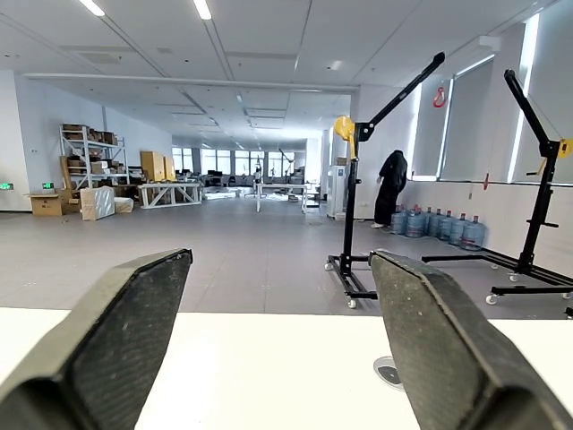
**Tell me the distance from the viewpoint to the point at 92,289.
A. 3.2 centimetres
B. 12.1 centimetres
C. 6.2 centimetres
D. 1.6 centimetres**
C

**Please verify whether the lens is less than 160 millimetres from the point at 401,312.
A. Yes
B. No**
A

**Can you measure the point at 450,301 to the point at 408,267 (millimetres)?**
15 millimetres

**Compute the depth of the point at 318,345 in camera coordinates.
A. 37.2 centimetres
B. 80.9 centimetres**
A

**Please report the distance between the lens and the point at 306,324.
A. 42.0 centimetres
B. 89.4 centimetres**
A

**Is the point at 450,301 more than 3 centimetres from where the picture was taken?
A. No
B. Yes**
B

